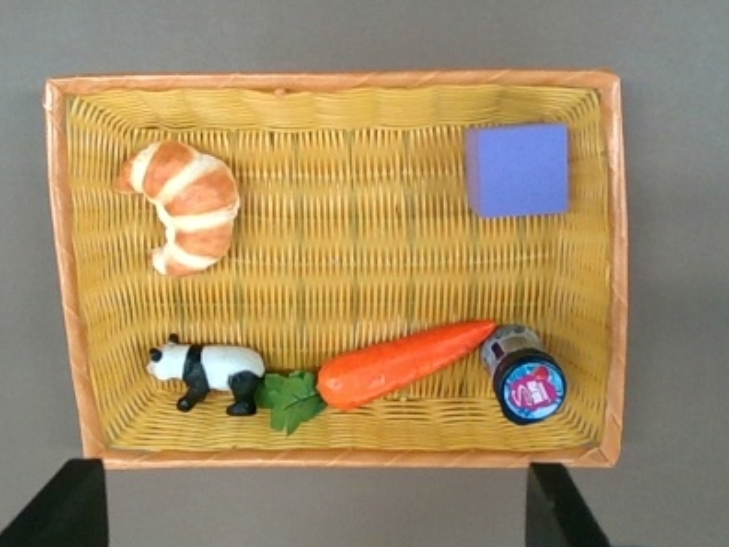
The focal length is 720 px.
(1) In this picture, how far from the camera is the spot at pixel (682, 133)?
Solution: roughly 0.547 meters
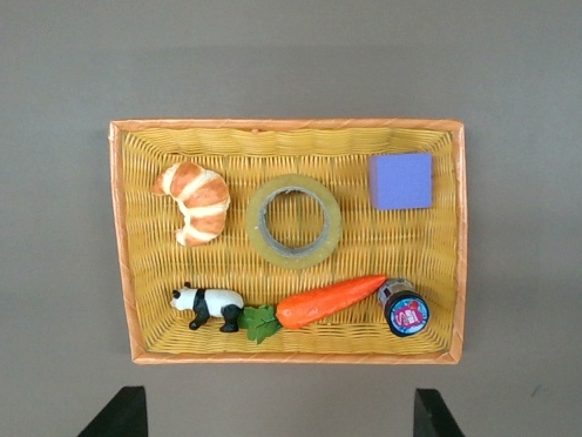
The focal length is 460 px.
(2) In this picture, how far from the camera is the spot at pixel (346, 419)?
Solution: roughly 0.607 meters
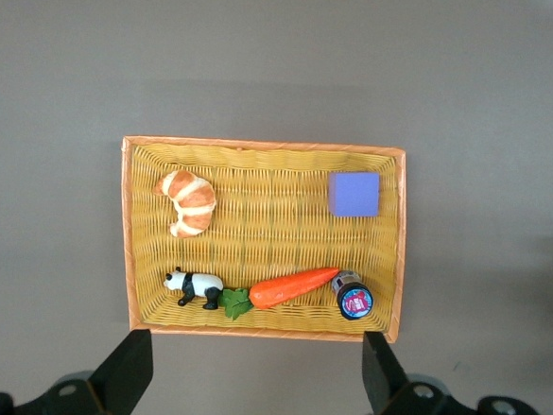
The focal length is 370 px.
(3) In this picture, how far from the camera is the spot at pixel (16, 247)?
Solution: roughly 0.585 meters
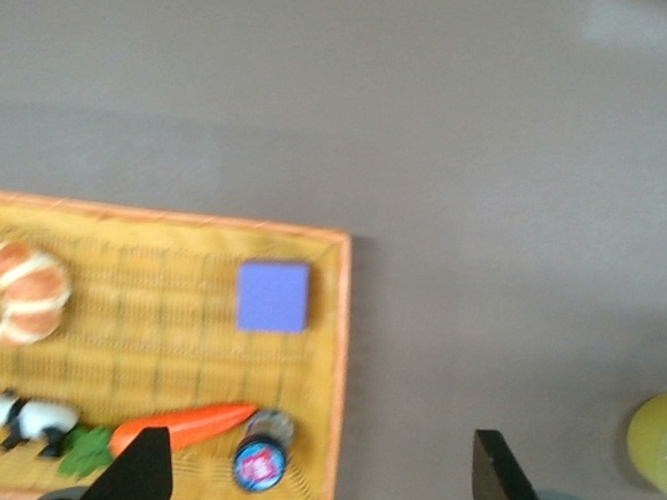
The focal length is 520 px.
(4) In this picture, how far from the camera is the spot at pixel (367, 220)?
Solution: roughly 0.534 meters
